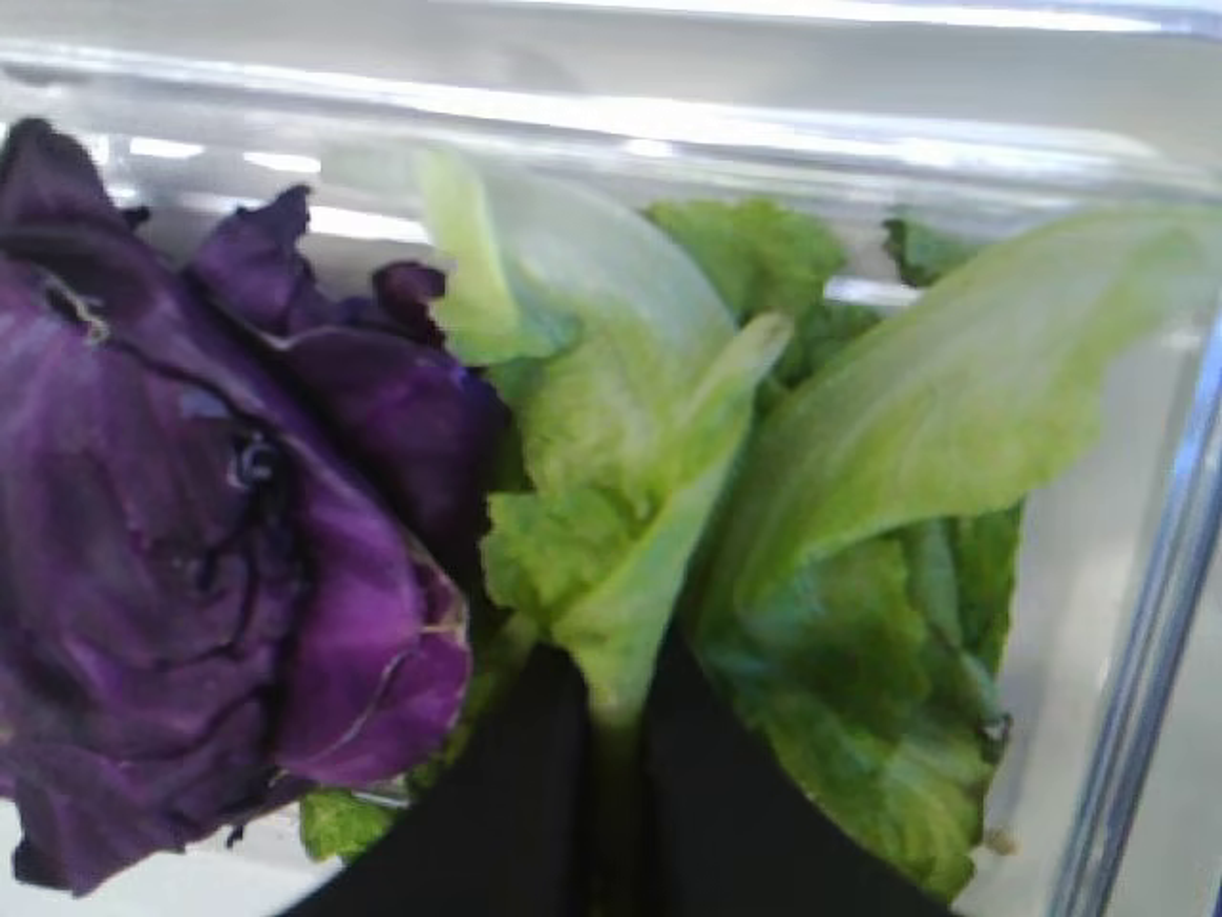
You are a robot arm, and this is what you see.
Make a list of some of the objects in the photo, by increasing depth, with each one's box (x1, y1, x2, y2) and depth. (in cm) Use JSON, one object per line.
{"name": "purple cabbage", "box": [189, 187, 508, 586], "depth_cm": 12.3}
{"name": "purple cabbage", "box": [0, 120, 470, 894], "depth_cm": 12.4}
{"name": "clear plastic container", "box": [0, 0, 1222, 917], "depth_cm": 12.8}

